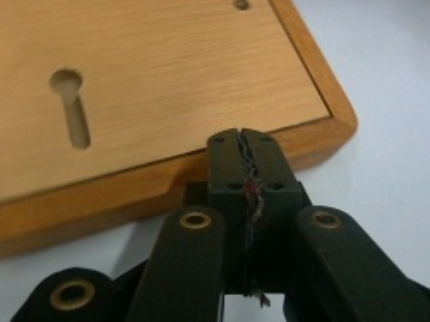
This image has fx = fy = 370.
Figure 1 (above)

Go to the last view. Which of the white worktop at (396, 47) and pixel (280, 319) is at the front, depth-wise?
Pixel (280, 319).

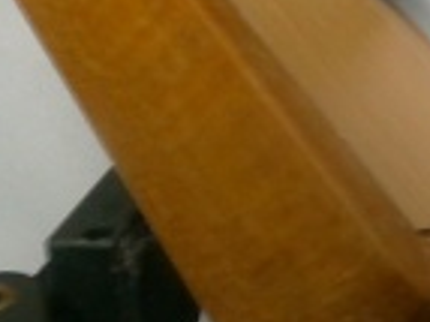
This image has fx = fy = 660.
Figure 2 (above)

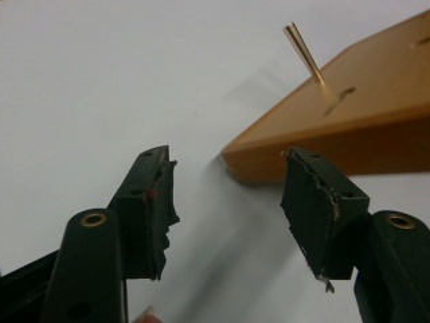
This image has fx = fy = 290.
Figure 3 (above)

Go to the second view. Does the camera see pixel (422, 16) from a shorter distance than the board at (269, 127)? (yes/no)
No.

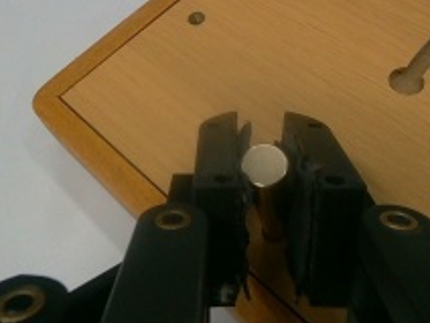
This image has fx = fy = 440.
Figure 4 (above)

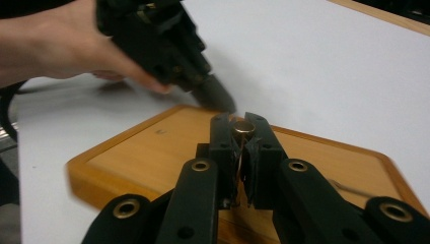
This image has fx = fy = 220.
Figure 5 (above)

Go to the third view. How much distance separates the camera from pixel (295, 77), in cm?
Around 23.8cm.

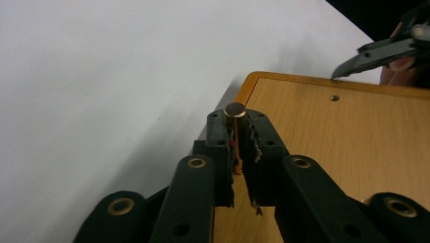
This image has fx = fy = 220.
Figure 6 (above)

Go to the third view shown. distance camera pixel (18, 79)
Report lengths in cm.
Around 21.2cm.

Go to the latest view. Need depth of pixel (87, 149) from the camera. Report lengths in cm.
Around 10.8cm.

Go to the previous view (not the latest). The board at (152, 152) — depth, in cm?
Around 11.2cm.

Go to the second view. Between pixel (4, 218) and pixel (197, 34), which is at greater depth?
Pixel (4, 218).

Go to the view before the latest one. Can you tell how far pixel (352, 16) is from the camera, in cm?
Around 36.0cm.

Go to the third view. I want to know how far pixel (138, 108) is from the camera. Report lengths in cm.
Around 20.3cm.

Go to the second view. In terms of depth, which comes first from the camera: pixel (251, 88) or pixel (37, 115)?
Pixel (251, 88).

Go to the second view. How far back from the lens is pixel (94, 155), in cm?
Around 15.9cm.

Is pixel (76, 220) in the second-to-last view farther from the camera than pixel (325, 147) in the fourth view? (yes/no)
Yes.

